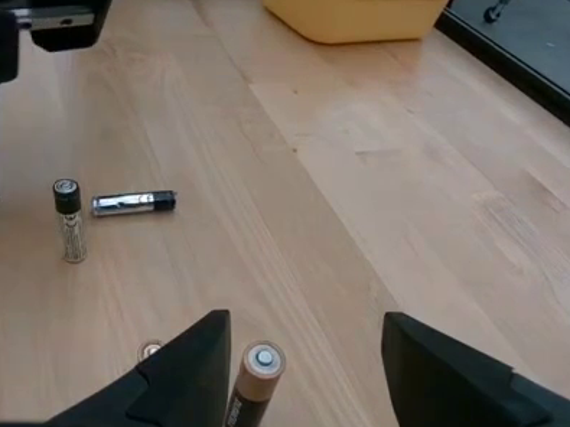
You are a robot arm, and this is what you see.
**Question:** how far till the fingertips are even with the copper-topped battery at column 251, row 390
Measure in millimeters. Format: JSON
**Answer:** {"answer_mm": 30}

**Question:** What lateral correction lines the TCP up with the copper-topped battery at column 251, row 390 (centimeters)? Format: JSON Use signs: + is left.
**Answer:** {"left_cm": 1.5}

